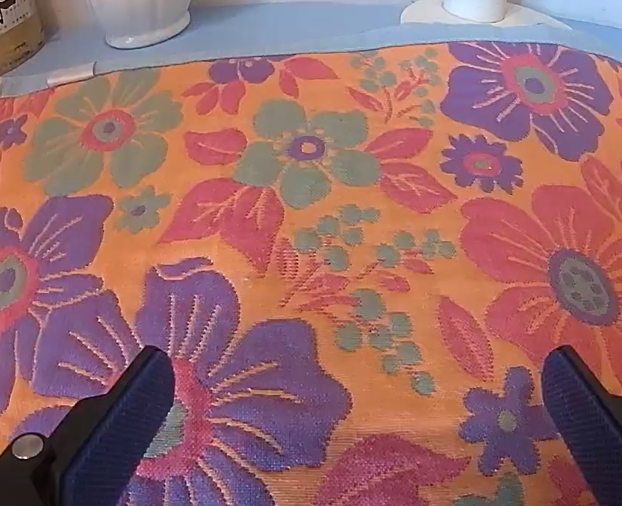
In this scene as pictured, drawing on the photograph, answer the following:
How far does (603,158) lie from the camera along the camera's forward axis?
0.206 meters

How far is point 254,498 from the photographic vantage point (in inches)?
4.68

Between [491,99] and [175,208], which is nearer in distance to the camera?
[175,208]

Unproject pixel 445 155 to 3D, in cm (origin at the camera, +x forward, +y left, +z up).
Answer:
(21.1, -6.4, 4.6)

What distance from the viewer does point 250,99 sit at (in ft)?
0.797

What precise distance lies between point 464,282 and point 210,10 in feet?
1.106

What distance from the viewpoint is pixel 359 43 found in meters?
0.266

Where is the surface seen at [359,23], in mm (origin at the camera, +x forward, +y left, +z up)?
(333, -35, 180)

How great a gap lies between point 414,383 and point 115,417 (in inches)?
3.62

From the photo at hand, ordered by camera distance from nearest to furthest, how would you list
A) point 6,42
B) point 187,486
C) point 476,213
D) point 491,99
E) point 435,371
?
1. point 187,486
2. point 435,371
3. point 476,213
4. point 491,99
5. point 6,42

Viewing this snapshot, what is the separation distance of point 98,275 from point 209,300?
50 millimetres

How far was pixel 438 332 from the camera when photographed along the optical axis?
0.499 feet

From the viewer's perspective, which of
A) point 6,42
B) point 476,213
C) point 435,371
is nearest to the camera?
point 435,371

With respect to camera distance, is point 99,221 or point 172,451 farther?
point 99,221

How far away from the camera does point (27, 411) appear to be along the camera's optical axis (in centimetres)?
13.5

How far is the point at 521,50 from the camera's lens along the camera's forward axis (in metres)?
0.243

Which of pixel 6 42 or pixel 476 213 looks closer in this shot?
pixel 476 213

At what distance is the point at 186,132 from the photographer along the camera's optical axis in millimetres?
230

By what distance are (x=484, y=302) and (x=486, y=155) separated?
8.7 cm

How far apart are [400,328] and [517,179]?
3.93 inches

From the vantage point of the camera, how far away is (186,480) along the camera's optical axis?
0.123 metres

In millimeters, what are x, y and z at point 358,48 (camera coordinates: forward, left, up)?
(264, -27, 125)
